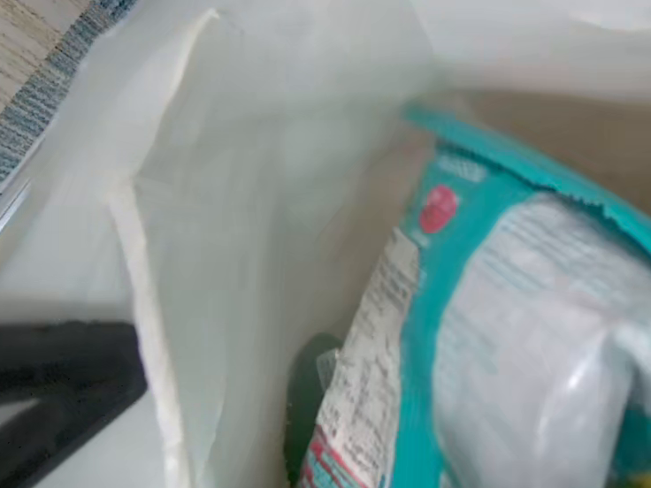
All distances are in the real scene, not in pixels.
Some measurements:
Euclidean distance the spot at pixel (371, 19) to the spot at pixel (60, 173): 6.3 centimeters
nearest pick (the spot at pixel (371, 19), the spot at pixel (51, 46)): The spot at pixel (371, 19)
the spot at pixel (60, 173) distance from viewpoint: 11.3 centimeters
